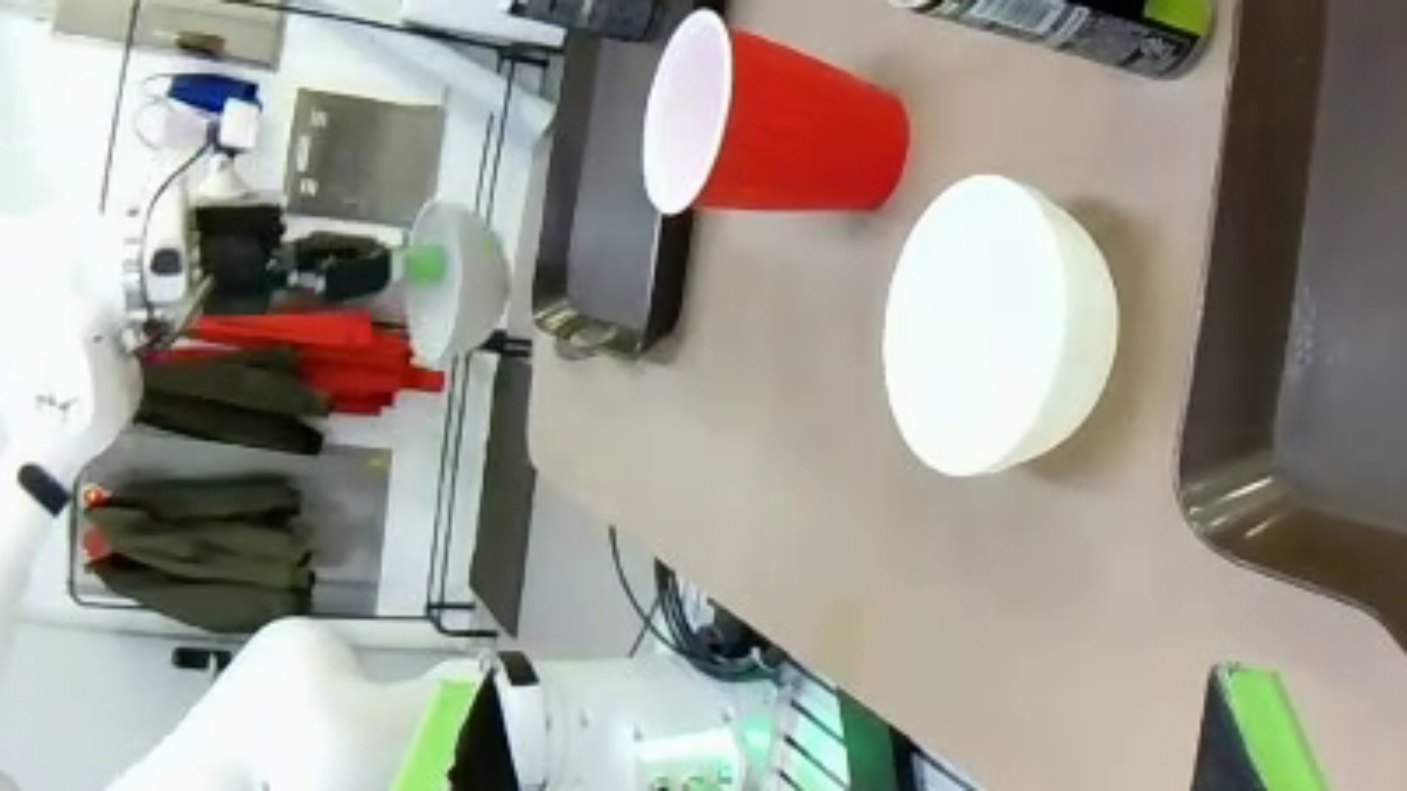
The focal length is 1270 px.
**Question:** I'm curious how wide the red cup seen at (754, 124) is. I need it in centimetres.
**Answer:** Somewhere near 7.7 centimetres.

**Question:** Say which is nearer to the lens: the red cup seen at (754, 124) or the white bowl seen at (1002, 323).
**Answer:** Going with the white bowl.

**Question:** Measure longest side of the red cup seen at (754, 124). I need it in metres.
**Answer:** Roughly 0.124 metres.

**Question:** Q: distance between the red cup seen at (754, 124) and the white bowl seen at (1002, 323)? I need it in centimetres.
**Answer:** The distance is about 16.1 centimetres.

